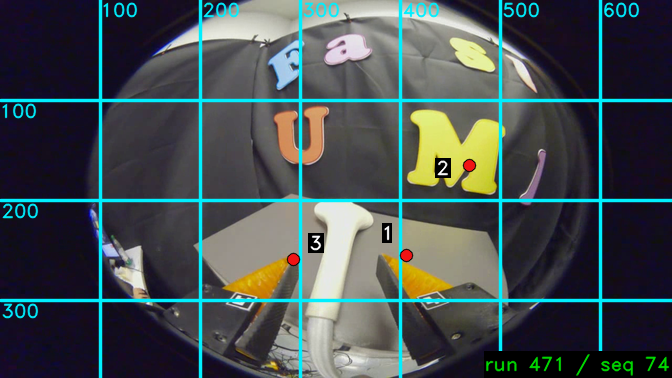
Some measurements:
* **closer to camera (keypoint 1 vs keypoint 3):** Keypoint 3.
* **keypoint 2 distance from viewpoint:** 17.8 in.
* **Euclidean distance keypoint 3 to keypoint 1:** 7.3 in.
